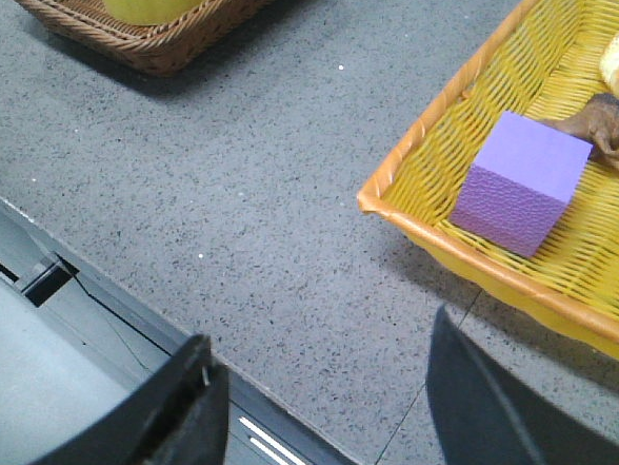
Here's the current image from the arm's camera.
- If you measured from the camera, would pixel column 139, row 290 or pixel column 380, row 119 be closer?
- Pixel column 139, row 290 is closest.
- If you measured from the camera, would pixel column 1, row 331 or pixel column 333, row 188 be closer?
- Pixel column 333, row 188 is closest.
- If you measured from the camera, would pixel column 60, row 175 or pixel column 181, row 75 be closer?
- Pixel column 60, row 175 is closest.
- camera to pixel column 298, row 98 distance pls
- 47.4 centimetres.
